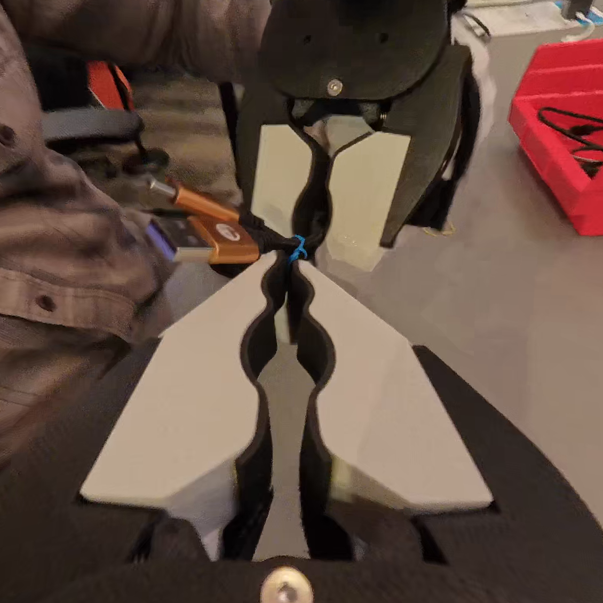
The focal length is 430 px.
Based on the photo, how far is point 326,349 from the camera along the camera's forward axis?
0.314 ft

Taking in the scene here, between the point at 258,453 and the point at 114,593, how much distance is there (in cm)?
2.8

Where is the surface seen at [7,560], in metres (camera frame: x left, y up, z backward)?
(0.039, -0.034, -0.055)

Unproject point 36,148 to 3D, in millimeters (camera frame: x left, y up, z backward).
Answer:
(189, 109, -299)

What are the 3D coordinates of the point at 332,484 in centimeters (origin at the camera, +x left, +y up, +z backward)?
(-0.5, -3.0, -7.1)

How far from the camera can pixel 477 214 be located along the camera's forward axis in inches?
17.25

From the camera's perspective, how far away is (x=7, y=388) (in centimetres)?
26.4

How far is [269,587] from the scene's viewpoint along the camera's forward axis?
0.167 ft

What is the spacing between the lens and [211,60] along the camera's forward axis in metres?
0.357

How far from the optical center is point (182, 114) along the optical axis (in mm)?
2599

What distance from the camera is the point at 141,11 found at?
34.2 cm

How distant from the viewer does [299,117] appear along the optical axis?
6.88 inches

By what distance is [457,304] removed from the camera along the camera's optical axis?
357 mm
